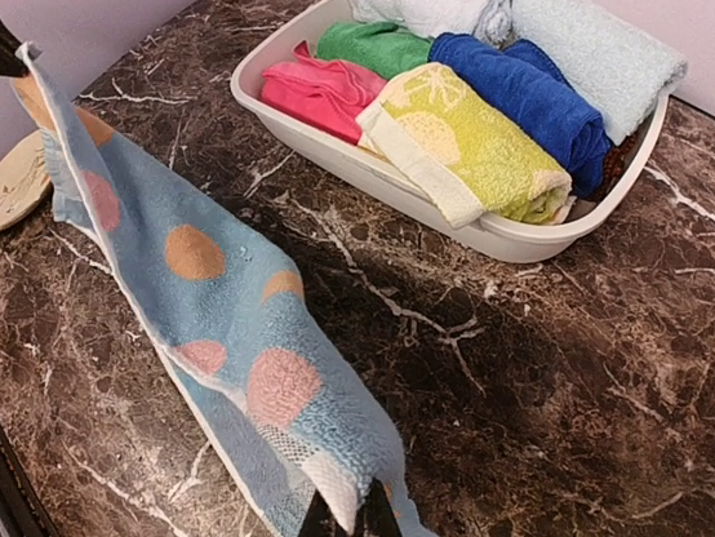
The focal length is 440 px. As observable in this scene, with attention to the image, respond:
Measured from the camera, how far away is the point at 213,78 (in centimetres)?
52.5

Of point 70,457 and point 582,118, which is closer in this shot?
point 582,118

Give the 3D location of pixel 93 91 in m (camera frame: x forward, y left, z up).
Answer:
(0.598, 0.432, 0.294)

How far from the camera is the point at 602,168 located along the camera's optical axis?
280 mm

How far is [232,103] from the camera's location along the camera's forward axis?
48.4cm

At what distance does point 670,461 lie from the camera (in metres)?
0.228

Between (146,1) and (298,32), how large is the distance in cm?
49.2

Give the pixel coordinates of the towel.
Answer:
(204, 274)

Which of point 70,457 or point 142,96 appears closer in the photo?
point 70,457

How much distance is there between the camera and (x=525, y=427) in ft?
0.863

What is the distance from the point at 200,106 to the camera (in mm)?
497

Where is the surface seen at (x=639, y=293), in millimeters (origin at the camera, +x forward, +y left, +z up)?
(290, -215, -18)

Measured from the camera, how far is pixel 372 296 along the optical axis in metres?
0.330

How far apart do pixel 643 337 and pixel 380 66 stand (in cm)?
31.2

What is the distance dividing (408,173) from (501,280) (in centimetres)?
11.9

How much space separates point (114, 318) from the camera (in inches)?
14.30

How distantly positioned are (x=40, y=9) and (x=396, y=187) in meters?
0.699

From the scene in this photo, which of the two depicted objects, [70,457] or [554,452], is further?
[70,457]
